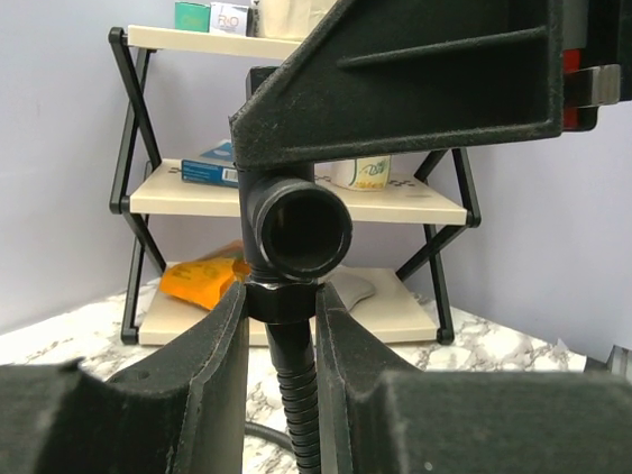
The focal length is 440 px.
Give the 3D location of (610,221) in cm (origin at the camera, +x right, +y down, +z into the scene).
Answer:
(47.4, -2.4, 71.5)

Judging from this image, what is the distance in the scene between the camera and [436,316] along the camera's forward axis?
78.0cm

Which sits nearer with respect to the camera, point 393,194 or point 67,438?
point 67,438

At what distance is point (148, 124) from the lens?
65.8 centimetres

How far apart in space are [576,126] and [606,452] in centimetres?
11.2

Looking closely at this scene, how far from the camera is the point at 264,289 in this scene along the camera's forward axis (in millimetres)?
135

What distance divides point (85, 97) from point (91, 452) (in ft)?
2.435

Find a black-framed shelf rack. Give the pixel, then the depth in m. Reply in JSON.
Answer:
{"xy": [202, 199], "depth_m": 0.583}

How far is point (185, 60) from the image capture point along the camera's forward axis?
80.5 cm

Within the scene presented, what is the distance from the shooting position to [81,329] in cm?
67.3

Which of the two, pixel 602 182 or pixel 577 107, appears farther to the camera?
pixel 602 182

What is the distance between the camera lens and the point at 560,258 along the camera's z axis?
771 mm

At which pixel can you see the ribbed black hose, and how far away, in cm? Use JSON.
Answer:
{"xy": [301, 400], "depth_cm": 15.2}

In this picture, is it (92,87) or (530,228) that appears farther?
(530,228)

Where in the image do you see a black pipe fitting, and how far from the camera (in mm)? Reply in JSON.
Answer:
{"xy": [301, 230], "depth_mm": 113}

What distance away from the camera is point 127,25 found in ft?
2.234

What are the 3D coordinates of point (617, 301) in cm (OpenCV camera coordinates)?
(50.0, 10.7, 73.4)

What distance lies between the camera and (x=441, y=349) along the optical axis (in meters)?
0.714

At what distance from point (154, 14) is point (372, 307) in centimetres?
61.3

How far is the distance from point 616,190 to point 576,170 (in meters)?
0.065
